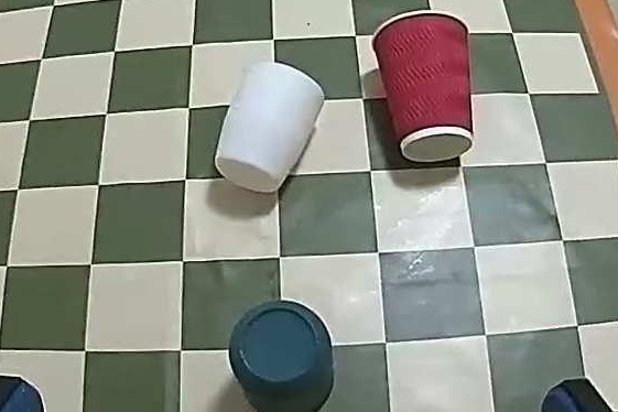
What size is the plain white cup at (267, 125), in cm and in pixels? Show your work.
Real size ~ 10.3 cm
Endpoints: (241, 185), (292, 68)
Size in the image = sqrt((292 - 241)**2 + (185 - 68)**2) = 128 px
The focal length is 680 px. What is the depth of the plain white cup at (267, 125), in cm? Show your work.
Depth = focal length * real size / size in the image = 680 * 10.3 / 128 = 54.7 cm
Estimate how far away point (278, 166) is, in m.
0.54
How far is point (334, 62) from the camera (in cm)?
63.7
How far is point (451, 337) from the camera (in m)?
0.52
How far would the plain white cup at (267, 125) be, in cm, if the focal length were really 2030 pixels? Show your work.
Depth = focal length * real size / size in the image = 2030 * 10.3 / 128 = 163.4 cm
